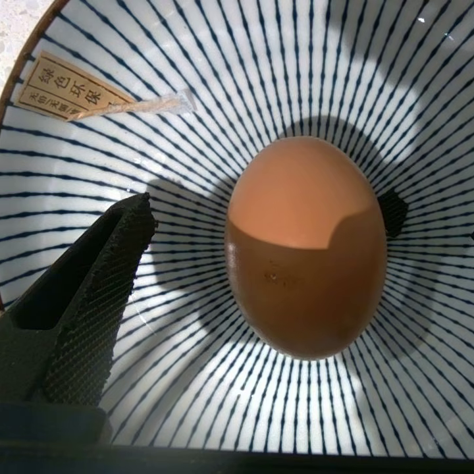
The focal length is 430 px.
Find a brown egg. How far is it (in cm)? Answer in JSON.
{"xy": [306, 239], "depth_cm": 9.3}
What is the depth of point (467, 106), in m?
0.119
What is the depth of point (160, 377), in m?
0.141
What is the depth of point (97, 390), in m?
0.091
